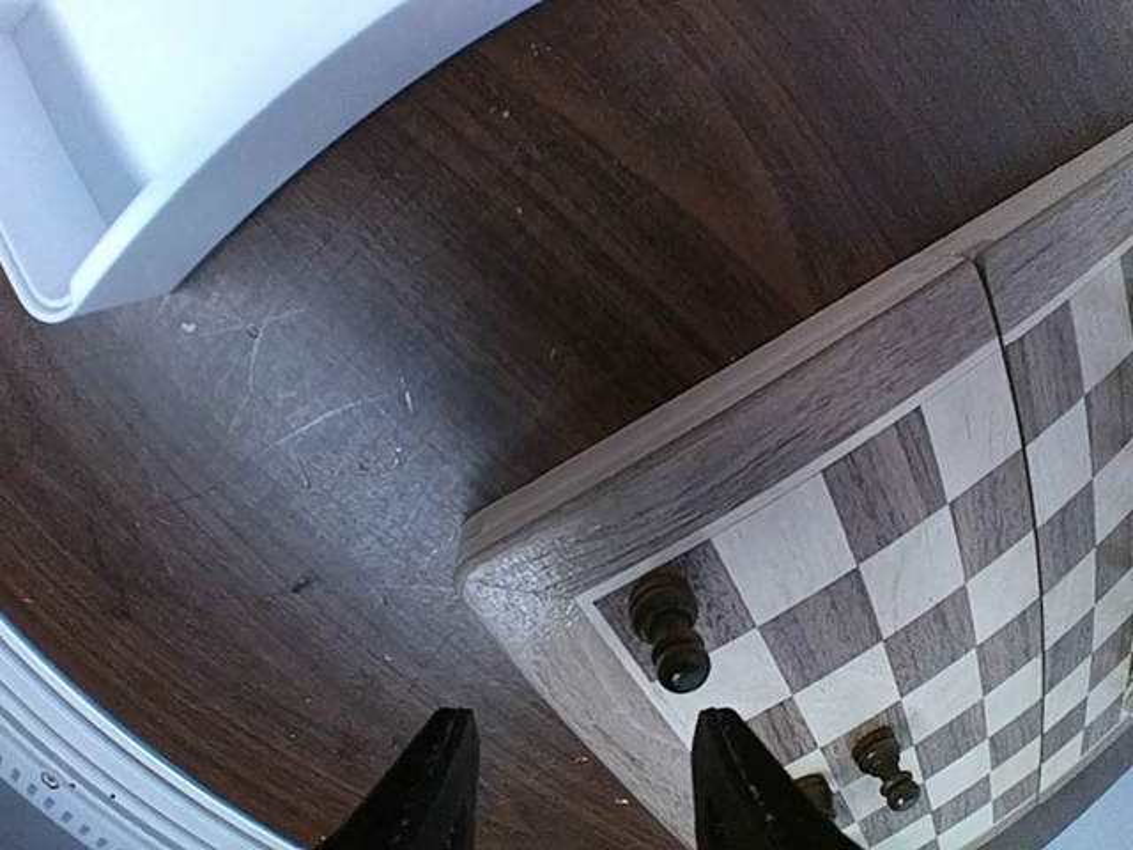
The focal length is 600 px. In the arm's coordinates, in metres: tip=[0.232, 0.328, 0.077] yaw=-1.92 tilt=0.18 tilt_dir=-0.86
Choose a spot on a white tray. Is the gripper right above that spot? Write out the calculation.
White tray: pixel (154, 115)
Going straight down, the gripper lands at: (567, 614)
Gap right in the image ≈ -0.098 m
Gap up in the image ≈ 0.123 m
Image right, in the arm's axes = (cos(yaw), sin(yaw)) = (cos(-1.92), sin(-1.92)) = (-0.342, -0.940)
Image up, in the arm's axes = (-sin(yaw), cos(yaw)) = (0.940, -0.342)
Move = gap right * image right + gap up * image up = -0.098 * (-0.342, -0.940) + 0.123 * (0.940, -0.342) = (0.149, 0.050) m
Target = tip + move = (0.232, 0.328) + (0.149, 0.050) = (0.381, 0.378) m
Distance to move = sqrt(0.149^2 + 0.050^2) = 0.157 m
Lined up (within 0.02 m)? 0.157 >= 0.02, so no
